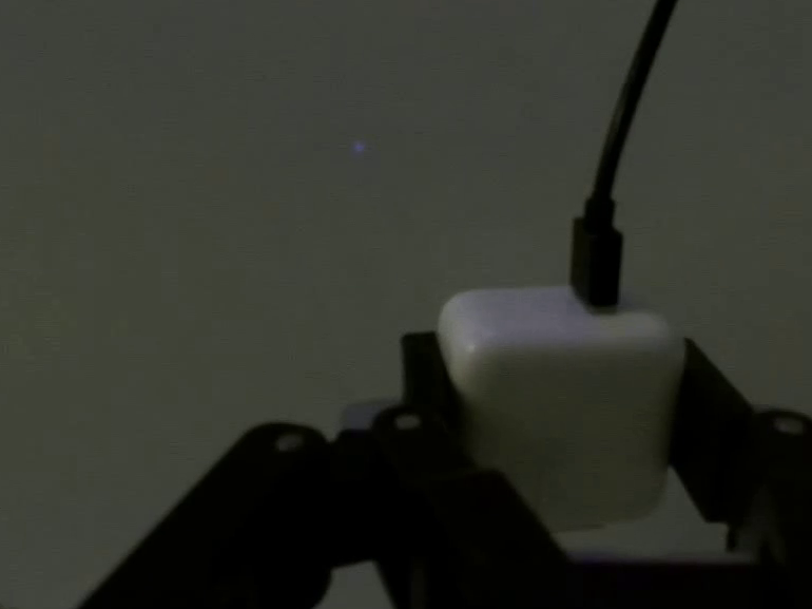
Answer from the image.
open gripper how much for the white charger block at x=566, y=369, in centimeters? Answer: I'd say 4cm.
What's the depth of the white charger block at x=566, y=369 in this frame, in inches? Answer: Roughly 6in.
